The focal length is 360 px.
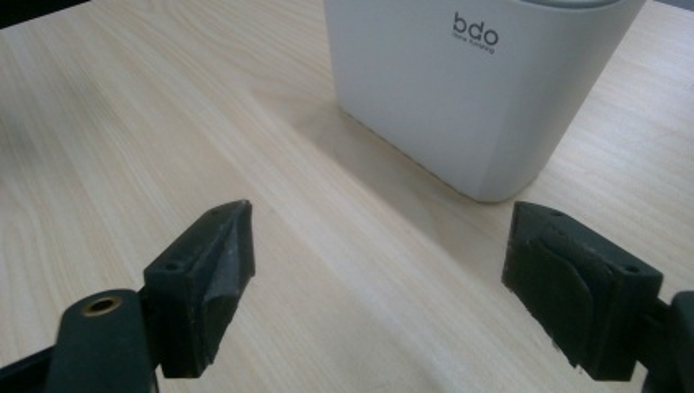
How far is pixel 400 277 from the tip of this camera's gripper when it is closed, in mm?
77

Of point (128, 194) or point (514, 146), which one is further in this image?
point (128, 194)

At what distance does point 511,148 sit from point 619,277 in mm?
110

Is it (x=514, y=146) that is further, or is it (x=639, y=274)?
(x=514, y=146)

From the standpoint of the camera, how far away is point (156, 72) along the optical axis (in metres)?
0.298

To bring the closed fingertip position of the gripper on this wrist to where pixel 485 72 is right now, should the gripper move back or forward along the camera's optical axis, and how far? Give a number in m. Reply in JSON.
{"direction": "forward", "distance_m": 0.030}

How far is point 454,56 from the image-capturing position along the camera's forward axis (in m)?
0.148

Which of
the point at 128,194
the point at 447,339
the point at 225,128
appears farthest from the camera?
the point at 225,128

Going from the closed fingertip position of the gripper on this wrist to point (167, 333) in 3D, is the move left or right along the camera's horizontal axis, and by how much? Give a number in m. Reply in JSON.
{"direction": "left", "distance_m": 0.042}

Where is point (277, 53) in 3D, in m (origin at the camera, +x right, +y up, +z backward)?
(-0.060, 0.124, -0.308)

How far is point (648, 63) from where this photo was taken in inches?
10.90

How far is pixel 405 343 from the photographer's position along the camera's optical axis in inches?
6.29

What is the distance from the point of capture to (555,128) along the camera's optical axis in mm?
164

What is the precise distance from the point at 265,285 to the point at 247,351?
32mm

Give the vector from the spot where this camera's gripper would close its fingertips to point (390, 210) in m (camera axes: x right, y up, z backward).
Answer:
(0.016, -0.002, -0.091)

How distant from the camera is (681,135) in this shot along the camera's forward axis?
0.229 meters

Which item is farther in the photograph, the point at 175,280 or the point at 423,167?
the point at 423,167

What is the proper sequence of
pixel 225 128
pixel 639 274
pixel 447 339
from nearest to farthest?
pixel 639 274
pixel 447 339
pixel 225 128

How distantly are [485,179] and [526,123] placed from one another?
4.0 centimetres

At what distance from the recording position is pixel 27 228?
20.8 cm

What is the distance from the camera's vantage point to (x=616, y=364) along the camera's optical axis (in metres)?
0.068

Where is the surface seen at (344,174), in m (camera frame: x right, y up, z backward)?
(-0.001, 0.014, -0.221)

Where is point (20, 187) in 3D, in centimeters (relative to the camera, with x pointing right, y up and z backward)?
(-21.0, 0.6, -22.8)

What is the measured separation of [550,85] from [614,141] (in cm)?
13.4

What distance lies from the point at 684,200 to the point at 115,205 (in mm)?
331

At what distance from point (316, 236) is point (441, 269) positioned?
0.222 ft

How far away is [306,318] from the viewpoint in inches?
6.64
